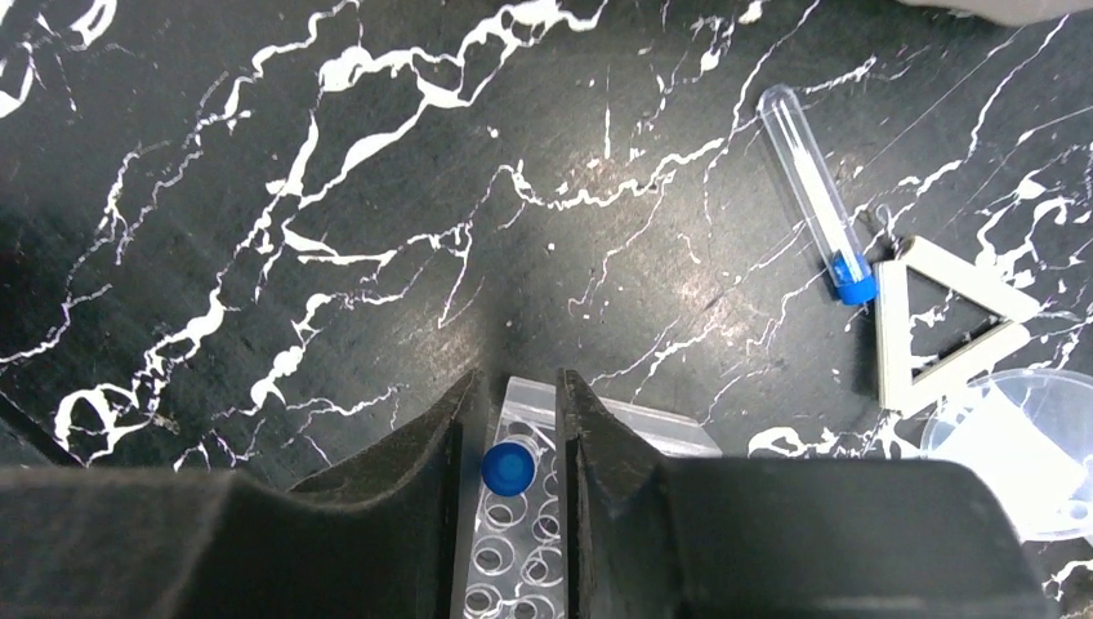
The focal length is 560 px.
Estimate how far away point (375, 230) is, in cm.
20.8
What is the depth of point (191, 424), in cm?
21.8
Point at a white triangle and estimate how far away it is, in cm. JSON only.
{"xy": [909, 393], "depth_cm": 20.6}
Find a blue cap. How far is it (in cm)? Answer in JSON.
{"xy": [507, 463], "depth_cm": 13.2}
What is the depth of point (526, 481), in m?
0.14
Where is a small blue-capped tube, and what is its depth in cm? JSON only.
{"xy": [780, 108], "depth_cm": 19.7}
